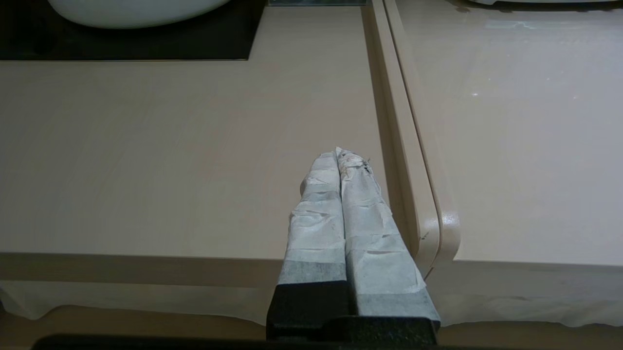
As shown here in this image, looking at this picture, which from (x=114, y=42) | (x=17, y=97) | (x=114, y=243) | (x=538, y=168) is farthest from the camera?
(x=114, y=42)

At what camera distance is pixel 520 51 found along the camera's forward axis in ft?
1.201

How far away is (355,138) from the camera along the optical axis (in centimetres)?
27.0

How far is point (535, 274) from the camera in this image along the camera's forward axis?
8.66 inches

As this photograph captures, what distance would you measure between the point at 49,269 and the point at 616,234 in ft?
1.363

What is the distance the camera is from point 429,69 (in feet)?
1.108

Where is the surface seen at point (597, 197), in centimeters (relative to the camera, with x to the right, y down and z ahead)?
(22.3, 1.5, 23.9)

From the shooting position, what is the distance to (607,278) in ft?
0.704

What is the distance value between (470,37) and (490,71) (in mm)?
72

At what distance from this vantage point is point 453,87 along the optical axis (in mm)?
319

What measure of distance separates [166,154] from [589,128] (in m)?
0.387

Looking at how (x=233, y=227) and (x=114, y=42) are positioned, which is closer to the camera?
(x=233, y=227)

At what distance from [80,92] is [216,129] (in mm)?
175

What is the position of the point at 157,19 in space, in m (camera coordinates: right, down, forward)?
(-0.212, -0.214, 0.413)

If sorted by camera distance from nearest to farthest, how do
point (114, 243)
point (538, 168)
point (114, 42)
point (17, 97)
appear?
point (114, 243) < point (538, 168) < point (17, 97) < point (114, 42)

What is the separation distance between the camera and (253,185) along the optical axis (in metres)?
0.241

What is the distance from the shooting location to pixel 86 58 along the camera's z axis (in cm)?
37.3

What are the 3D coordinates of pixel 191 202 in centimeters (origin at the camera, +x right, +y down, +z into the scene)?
(-9.2, 1.9, 23.2)

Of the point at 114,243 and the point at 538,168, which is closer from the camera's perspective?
the point at 114,243

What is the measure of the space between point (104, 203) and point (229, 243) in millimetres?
109

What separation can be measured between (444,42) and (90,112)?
402 mm

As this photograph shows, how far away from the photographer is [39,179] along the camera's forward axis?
25.2cm
